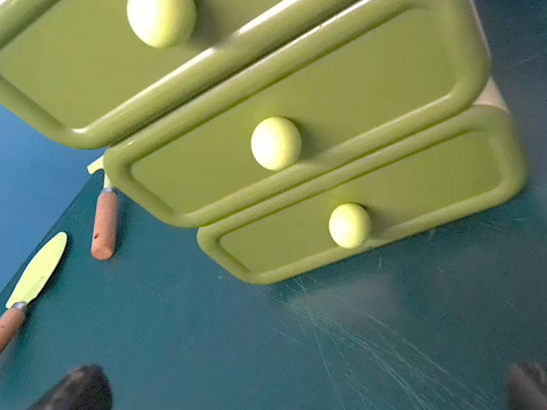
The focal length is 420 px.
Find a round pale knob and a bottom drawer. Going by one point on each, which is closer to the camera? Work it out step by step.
Round pale knob: pixel (159, 0), depth ≈ 14.7 cm
Bottom drawer: pixel (453, 169), depth ≈ 22.3 cm
Depths: 14.7 < 22.3
Answer: round pale knob
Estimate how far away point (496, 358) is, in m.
0.202
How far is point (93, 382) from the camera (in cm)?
9.2
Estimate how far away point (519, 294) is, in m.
0.214
